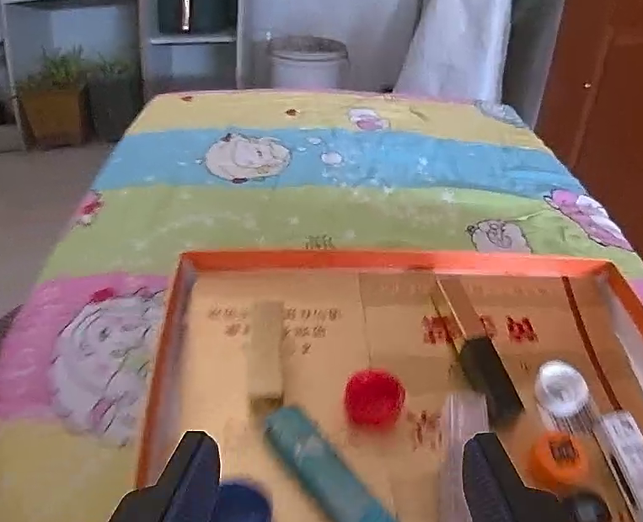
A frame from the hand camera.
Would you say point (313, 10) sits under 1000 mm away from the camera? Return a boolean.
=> false
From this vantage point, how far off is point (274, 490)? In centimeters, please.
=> Roughly 21.8 cm.
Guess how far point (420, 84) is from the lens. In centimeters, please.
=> That's 149.8 cm.
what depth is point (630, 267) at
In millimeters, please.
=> 388 mm, roughly.
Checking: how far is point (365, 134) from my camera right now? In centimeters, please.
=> Estimated at 54.8 cm.
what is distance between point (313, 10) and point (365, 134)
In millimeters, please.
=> Roughly 1594 mm.
